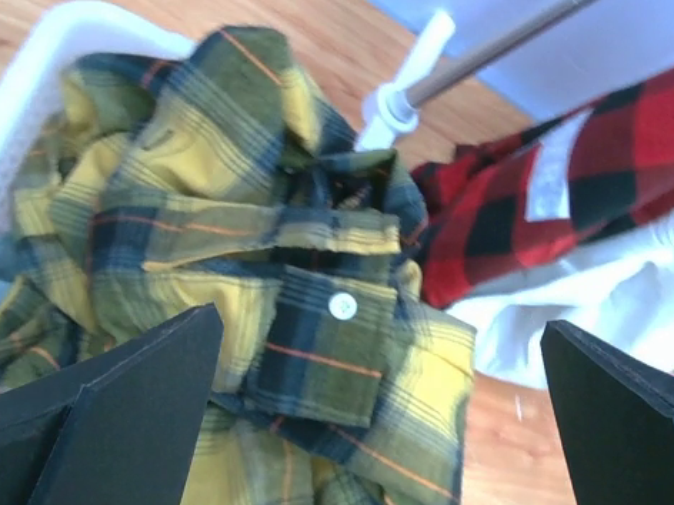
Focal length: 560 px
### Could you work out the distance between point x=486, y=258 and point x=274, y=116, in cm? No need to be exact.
16 cm

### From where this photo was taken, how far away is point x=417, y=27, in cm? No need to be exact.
68 cm

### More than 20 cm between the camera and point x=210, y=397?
Yes

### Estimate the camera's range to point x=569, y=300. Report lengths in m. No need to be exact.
0.40 m

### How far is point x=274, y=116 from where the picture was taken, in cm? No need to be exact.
28 cm

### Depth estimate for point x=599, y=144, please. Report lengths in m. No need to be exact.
0.29 m

